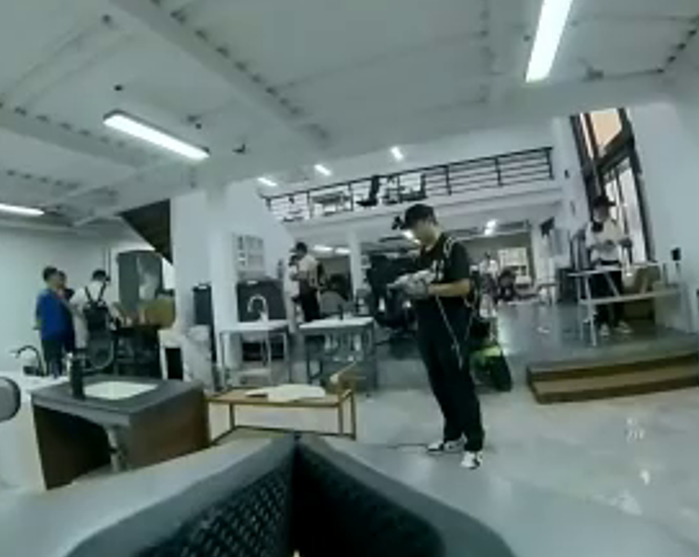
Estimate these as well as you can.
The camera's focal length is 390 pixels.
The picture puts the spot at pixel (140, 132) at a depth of 2.67 m.
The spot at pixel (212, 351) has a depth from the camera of 4.51 m.
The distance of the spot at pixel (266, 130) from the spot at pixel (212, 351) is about 2.67 m.
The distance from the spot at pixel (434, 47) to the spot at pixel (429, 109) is 1.08 m.
